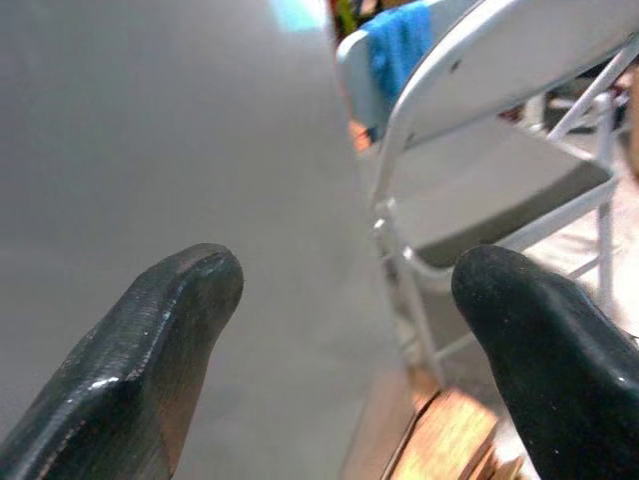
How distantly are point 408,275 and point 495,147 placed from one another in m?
0.355

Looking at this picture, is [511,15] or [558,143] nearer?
[511,15]

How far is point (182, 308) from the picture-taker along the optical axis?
0.070m

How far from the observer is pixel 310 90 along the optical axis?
28.4cm

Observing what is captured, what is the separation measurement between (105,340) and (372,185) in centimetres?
50.7

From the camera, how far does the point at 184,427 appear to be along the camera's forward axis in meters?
0.073

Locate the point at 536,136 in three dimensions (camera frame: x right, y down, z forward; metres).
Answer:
(0.429, -0.205, 0.797)

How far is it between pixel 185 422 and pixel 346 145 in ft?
0.940

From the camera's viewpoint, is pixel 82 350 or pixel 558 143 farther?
pixel 558 143

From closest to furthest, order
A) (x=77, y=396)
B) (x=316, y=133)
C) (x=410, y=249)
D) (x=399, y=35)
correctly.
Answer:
(x=77, y=396)
(x=316, y=133)
(x=410, y=249)
(x=399, y=35)

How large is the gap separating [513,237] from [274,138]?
0.496 m

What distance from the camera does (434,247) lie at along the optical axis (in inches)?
25.19

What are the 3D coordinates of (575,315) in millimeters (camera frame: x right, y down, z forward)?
(41, 12, 65)

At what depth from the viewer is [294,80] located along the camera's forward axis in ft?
0.887

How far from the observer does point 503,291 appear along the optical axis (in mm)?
81

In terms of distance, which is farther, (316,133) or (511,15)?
(511,15)

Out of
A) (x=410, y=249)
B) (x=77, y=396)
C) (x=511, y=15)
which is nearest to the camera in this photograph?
(x=77, y=396)

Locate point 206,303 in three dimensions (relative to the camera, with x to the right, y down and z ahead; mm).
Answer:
(-23, 13, 82)

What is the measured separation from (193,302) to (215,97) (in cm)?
17.5

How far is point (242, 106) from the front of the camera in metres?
0.238

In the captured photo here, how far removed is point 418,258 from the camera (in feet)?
2.093

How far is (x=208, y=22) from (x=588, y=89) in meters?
0.695

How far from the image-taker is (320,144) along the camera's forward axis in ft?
1.004
